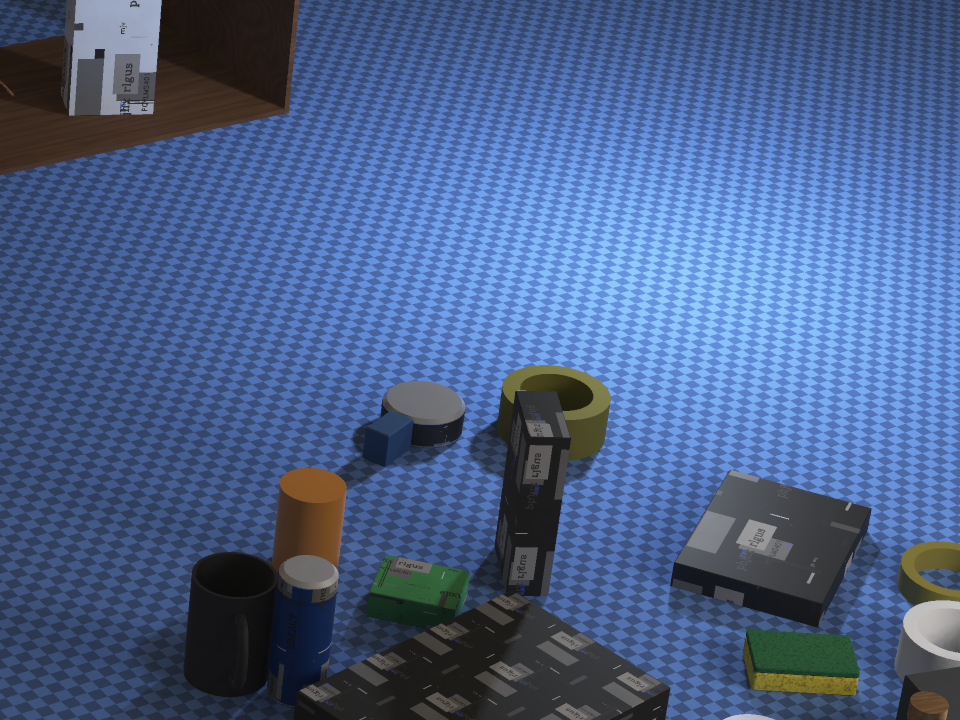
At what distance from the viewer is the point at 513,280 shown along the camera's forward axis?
395.8 cm

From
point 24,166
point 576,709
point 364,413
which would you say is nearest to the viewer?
point 576,709

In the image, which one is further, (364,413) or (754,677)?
(364,413)

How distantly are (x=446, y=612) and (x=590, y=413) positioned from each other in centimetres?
38.3

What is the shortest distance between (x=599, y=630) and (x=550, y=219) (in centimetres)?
85.1

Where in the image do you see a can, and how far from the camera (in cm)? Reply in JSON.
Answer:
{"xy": [427, 412], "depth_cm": 361.0}

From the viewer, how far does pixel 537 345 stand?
12.574 ft

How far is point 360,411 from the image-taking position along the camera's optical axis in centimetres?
366.6

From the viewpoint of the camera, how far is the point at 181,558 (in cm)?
338.5

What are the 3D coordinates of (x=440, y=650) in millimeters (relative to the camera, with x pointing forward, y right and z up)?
(3207, -36, -261)

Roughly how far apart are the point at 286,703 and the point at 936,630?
63.8 centimetres

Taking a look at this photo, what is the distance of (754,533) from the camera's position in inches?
137.40

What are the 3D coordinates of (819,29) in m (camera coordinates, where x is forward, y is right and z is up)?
(4.673, 0.445, 0.433)

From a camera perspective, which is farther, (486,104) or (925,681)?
(486,104)

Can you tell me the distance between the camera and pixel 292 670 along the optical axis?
3167 millimetres

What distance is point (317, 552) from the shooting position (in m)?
3.359

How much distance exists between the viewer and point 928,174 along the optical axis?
4.321 m

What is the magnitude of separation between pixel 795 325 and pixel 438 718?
97.6 cm
